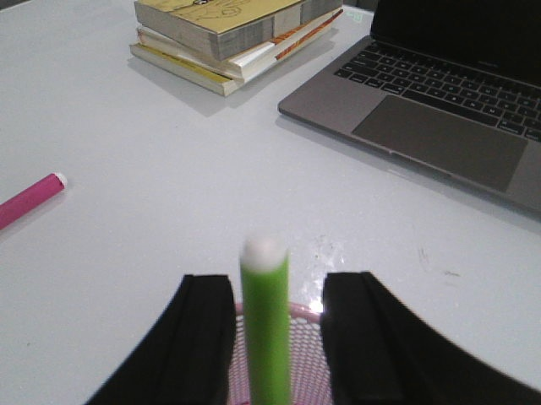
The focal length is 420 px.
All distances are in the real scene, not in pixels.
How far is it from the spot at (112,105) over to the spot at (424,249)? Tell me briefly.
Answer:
13.1 inches
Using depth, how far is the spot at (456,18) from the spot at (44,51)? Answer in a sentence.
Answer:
My estimate is 19.4 inches.
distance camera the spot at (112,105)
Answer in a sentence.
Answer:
It's roughly 17.2 inches from the lens.
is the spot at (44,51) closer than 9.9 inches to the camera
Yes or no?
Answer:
no
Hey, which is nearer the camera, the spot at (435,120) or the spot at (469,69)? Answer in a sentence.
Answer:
The nearer one is the spot at (435,120).
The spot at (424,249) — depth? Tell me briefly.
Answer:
Approximately 12.0 inches.
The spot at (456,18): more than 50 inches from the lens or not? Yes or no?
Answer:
no
